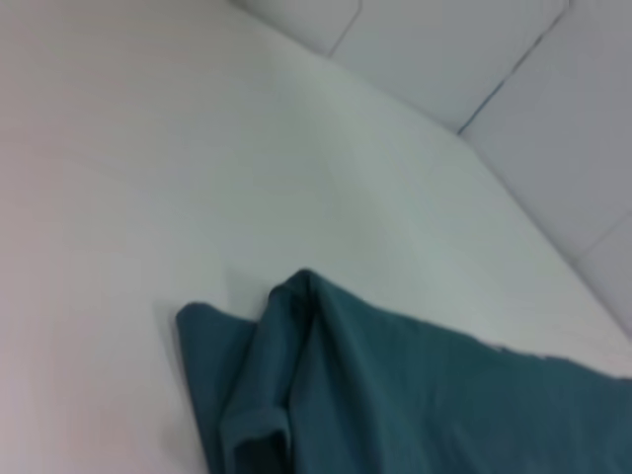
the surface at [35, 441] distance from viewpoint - 24 cm
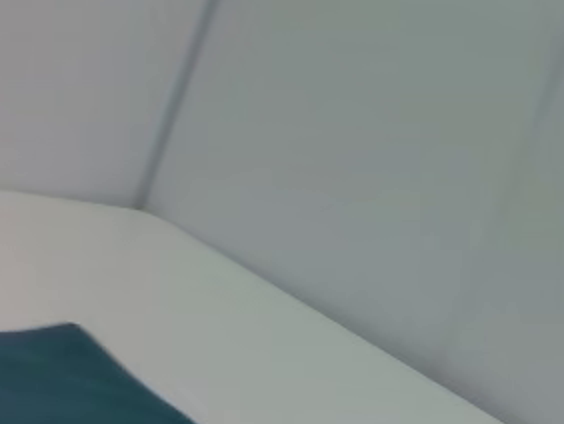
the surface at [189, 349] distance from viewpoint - 85 cm
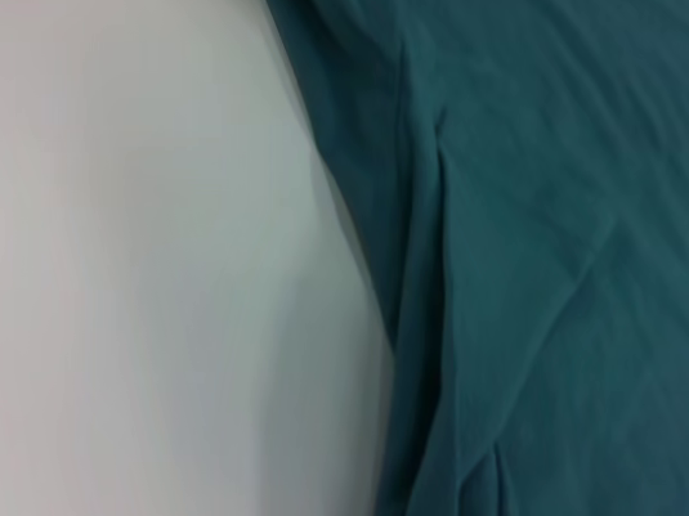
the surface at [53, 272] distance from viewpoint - 20 cm
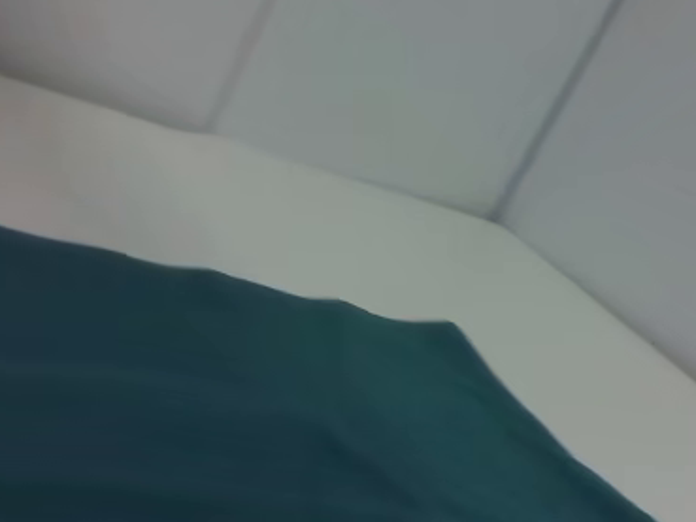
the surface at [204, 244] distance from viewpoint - 76 cm
